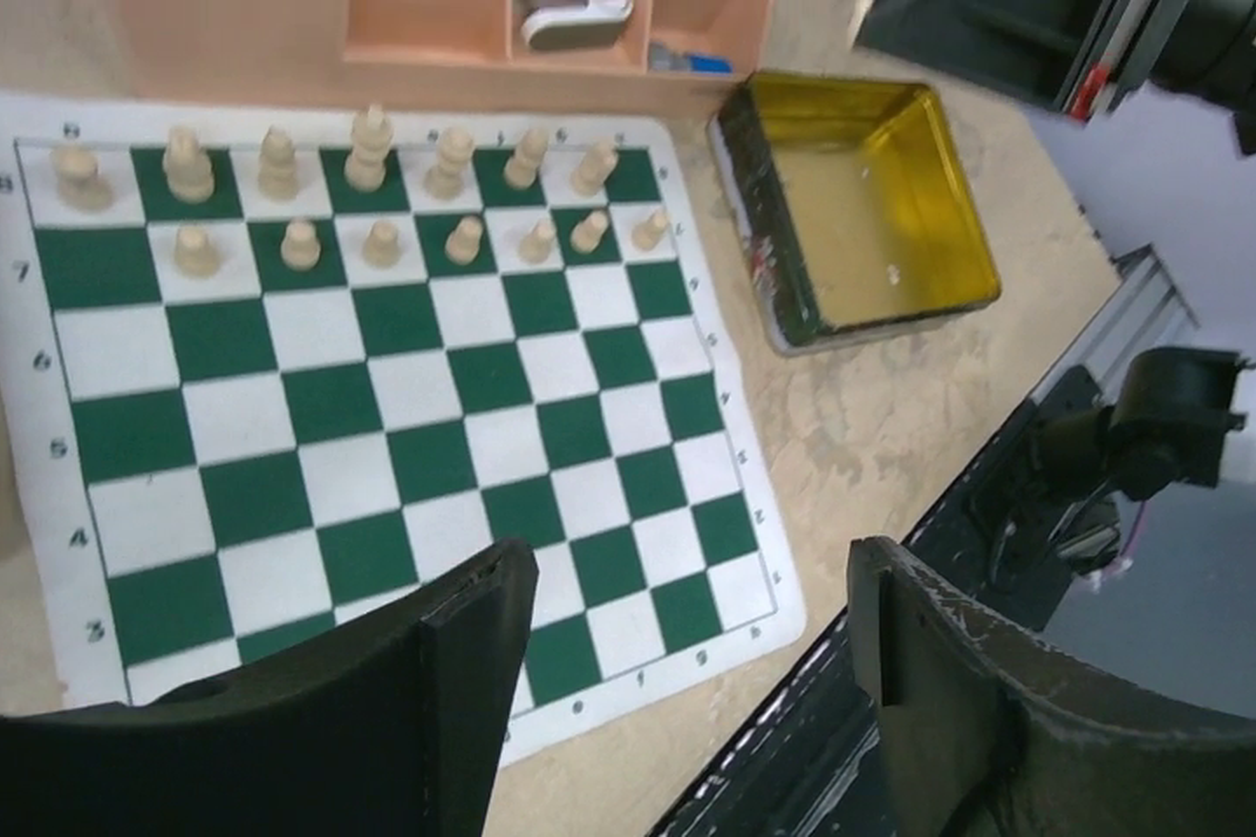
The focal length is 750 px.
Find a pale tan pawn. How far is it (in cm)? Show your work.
Position in the image: (84, 190)
Edges: (63, 147), (95, 211)
Size in the image = sqrt((95 - 63)**2 + (211 - 147)**2) = 72 px
True size ~ 2.9 cm
Distance = focal length * true size / size in the image = 750 * 2.9 / 72 = 30.2 cm
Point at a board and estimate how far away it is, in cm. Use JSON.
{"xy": [295, 431], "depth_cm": 33.5}
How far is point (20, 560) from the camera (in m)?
0.281
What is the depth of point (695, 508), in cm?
42.9
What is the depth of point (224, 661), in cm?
30.5
